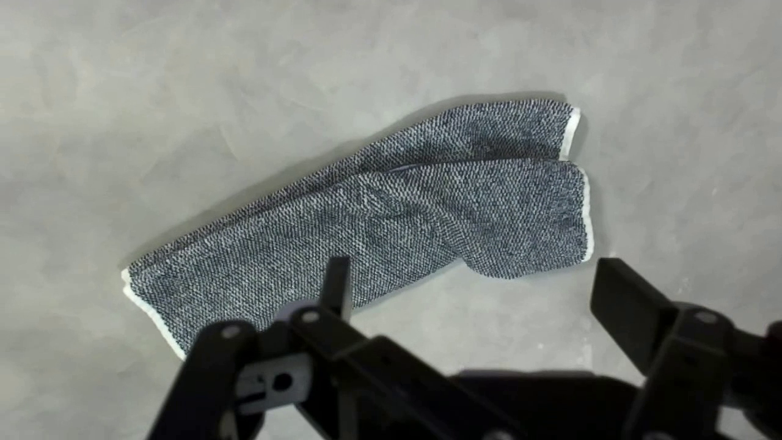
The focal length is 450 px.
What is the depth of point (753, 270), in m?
0.52
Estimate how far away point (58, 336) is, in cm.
40.7
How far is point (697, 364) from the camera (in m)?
0.09
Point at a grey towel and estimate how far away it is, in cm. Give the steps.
Location: (361, 226)
Edges: (122, 276), (581, 168)
Apparent size = √((581 − 122)² + (276 − 168)²) = 472 px
Physical size ≈ 40.0 cm
Depth = focal length × physical size ÷ apparent size = 450 × 40.0 ÷ 472 = 38.1 cm
